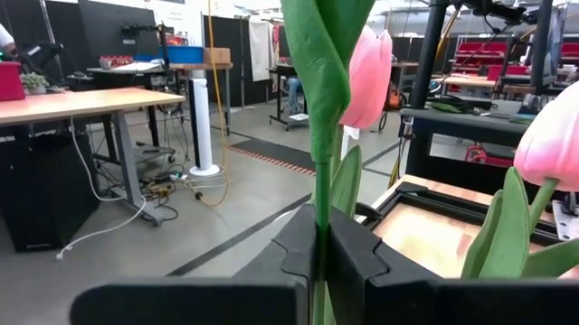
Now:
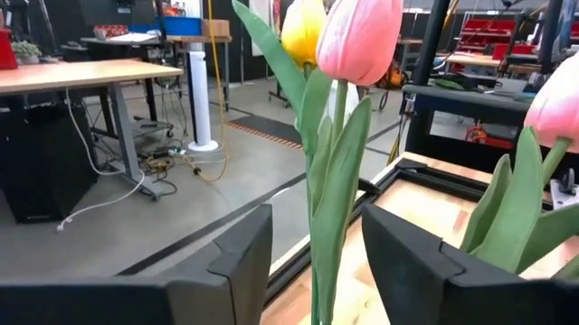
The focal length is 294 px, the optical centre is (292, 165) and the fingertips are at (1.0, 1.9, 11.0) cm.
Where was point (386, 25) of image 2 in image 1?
[376, 75]
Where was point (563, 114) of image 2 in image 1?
[547, 156]
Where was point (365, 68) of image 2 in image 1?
[358, 113]
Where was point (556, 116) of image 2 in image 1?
[541, 158]
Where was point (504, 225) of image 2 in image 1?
[495, 264]
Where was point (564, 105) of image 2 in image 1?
[548, 148]
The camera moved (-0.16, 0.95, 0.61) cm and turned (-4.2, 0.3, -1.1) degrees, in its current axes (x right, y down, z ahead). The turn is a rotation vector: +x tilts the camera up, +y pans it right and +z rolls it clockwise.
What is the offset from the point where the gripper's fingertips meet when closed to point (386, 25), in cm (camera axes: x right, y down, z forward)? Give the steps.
In image 1: (376, 75)
Lens distortion: small
Without the rotation = (376, 75) rotated by (4.2, -0.3, 1.1) degrees = (378, 53)
Disparity in y = 53 - 25 = 28 px
Pixels from centre = 53 - 165 = -112 px
Depth = (focal length · move down - pixels from centre · move ahead) / disparity = (294 · 0.95 - (-112) · 0.61) / 28 = (279.3 - (-68.32)) / 28 = 347.62 / 28 = 12.4 cm
Right of the camera = (x - centre x) · depth / focal length = (386 - 292) · 12.4 / 294 = 4.0 cm
Down from the camera = (y - centre y) · depth / focal length = (25 - 165) · 12.4 / 294 = -5.9 cm
Offset = (right, down, depth) - fingertips = (4.0, -5.9, 12.4) - (1.0, 1.9, 11.0) = (3.0, -7.8, 1.4) cm
Between the fingers? no
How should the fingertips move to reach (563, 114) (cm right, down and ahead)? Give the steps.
In image 1: (547, 156)
Lens distortion: small
Without the rotation = (547, 156) rotated by (4.2, -0.3, 1.1) degrees = (546, 139)
Disparity in y = 139 - 114 = 25 px
Pixels from centre = 139 - 165 = -26 px
Depth = (focal length · move down - pixels from centre · move ahead) / disparity = (294 · 0.95 - (-26) · 0.61) / 25 = (279.3 - (-15.86)) / 25 = 295.16 / 25 = 11.8 cm
Right of the camera = (x - centre x) · depth / focal length = (563 - 292) · 11.8 / 294 = 10.9 cm
Down from the camera = (y - centre y) · depth / focal length = (114 - 165) · 11.8 / 294 = -2.0 cm
Offset = (right, down, depth) - fingertips = (10.9, -2.0, 11.8) - (1.0, 1.9, 11.0) = (9.9, -3.9, 0.8) cm
Between the fingers? no
